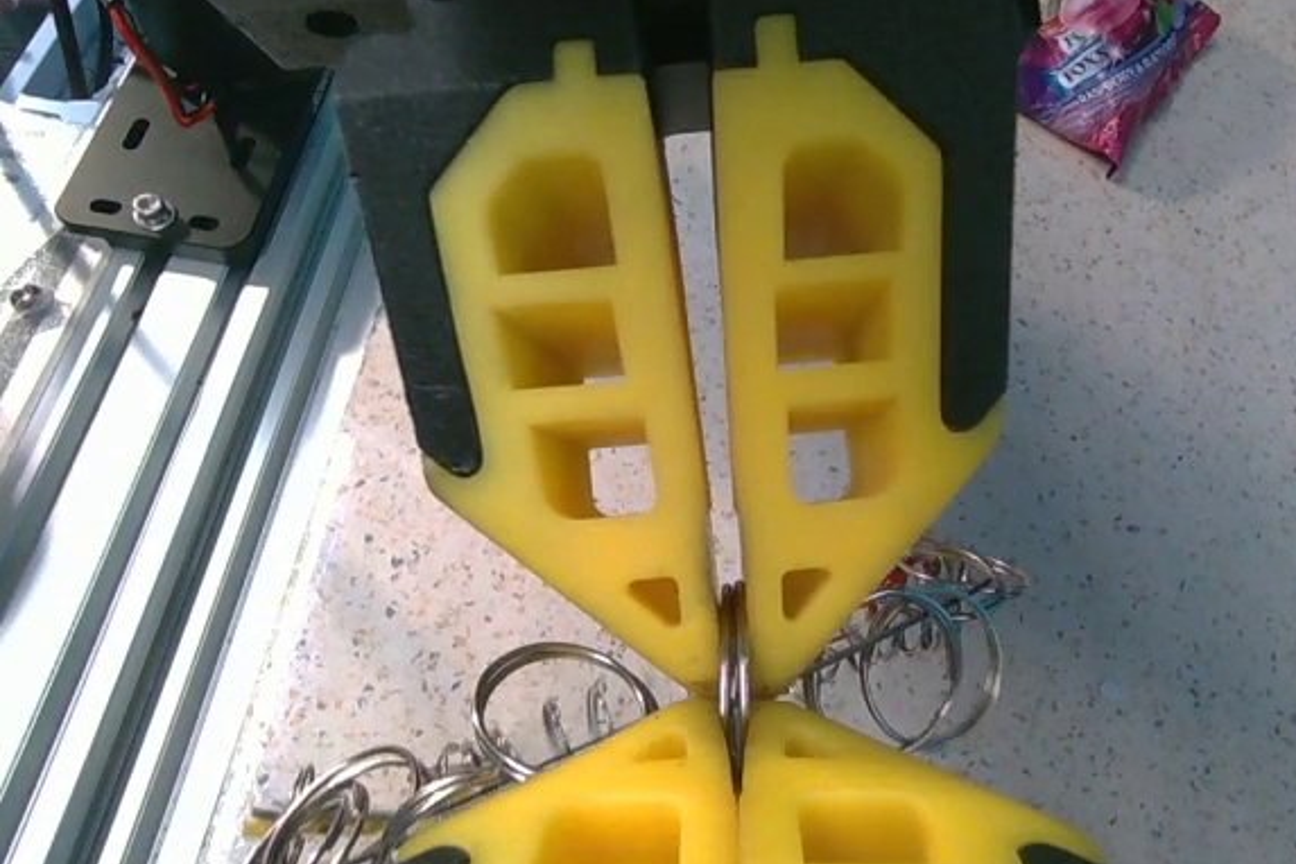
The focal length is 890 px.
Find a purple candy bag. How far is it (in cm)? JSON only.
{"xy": [1102, 62], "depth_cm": 41.1}
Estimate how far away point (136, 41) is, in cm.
30.5
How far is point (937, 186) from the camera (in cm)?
7.9
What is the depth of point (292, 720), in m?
0.266
